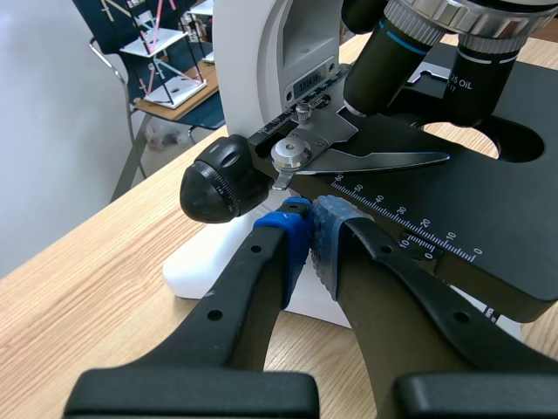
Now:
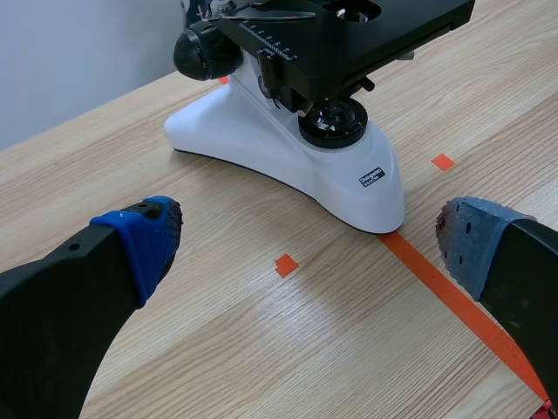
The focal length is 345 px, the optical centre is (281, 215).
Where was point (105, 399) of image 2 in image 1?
out of view
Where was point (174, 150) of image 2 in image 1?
[177, 297]
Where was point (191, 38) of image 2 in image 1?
[204, 173]
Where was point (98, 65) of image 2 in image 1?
[31, 156]
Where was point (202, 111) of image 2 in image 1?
[216, 248]
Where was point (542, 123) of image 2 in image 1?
out of view
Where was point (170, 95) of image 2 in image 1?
[150, 212]
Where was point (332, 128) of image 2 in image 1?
hidden
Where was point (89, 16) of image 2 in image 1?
[14, 105]
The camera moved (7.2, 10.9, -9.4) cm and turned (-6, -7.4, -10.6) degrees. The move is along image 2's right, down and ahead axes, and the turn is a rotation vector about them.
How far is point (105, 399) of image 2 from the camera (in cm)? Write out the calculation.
Match in image 1: out of view, so can't triangulate
Estimated depth ≈ 28.1 cm
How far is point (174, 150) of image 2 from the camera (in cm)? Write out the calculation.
Match in image 1: (177, 297)
Lens distortion: small
Without the rotation = (177, 297) rotated by (6, 7.4, 10.6) degrees = (216, 242)
Disparity in y = 242 - 150 = 92 px
Pixels from centre = 242 - 215 = 27 px
Depth = (focal length × move down - pixels from centre × move ahead) / disparity = (345 × 10.9 - 27 × (-9.4)) / 92 = (3760.5 - (-253.8)) / 92 = 4014.3 / 92 = 43.6 cm
